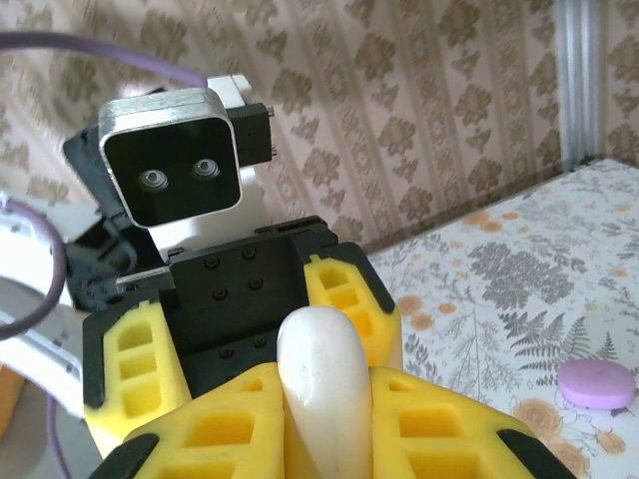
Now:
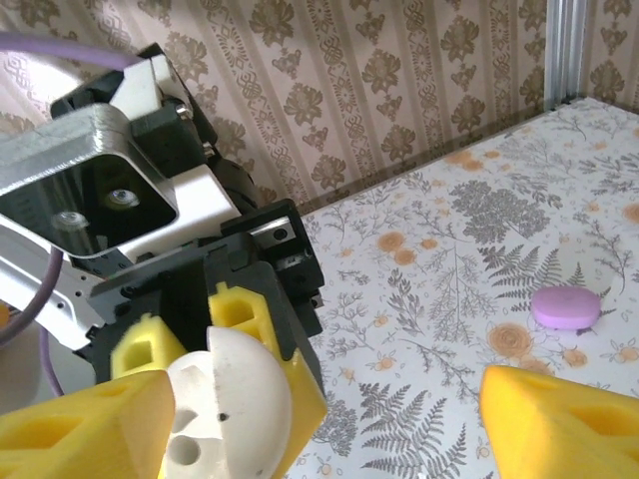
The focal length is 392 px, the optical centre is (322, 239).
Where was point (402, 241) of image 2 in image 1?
[419, 305]
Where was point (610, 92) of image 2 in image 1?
[629, 153]
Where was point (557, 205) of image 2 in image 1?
[581, 269]
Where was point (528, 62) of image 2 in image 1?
[543, 125]
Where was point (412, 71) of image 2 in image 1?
[427, 136]
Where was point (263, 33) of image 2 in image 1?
[282, 104]
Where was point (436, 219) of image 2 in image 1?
[455, 282]
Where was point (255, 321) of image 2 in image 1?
moved
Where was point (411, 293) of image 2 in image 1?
[429, 362]
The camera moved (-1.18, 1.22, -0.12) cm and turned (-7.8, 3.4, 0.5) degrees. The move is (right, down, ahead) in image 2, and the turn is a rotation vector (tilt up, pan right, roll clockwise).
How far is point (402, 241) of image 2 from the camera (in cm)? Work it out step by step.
Match in image 1: (419, 305)
Lens distortion: small
Corrected for the turn = (419, 305) rotated by (7.8, -3.4, -0.5) degrees = (394, 250)
Shift in y = 250 - 241 = 9 px, too small to triangulate
Estimated depth ~ 55.9 cm
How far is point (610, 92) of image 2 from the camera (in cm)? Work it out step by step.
Match in image 1: (629, 153)
Lens distortion: small
Corrected for the turn = (629, 153) rotated by (7.8, -3.4, -0.5) degrees = (603, 98)
Shift in x = 603 - 610 = -7 px, too small to triangulate
Estimated depth ~ 65.2 cm
